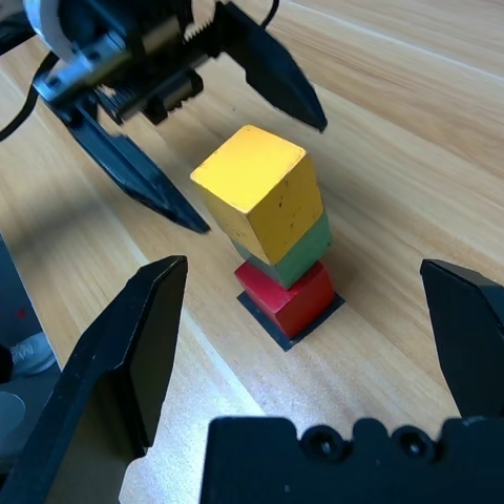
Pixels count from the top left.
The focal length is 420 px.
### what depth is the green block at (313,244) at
I'd estimate 22.0 cm.

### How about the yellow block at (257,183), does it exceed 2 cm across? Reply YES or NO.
YES

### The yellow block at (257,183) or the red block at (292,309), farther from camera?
The red block.

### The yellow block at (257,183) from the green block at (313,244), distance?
5.8 cm or so.

